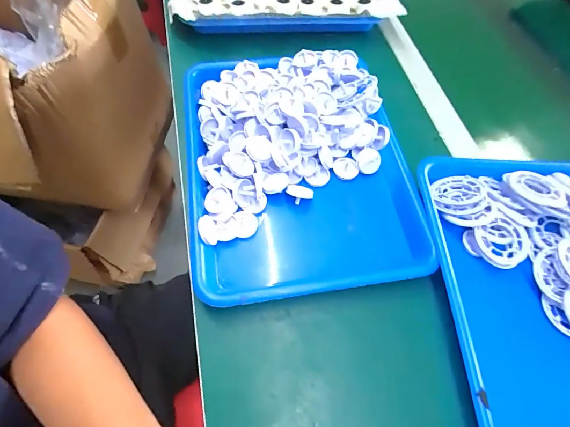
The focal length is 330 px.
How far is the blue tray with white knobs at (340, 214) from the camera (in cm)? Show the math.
Opposite edges: (186, 208), (423, 208)
Physical size ≈ 28.7 cm
Size in pixels = 423 − 186 = 237 px
Distance = focal length × physical size / size in pixels = 330 × 28.7 / 237 = 40.0 cm
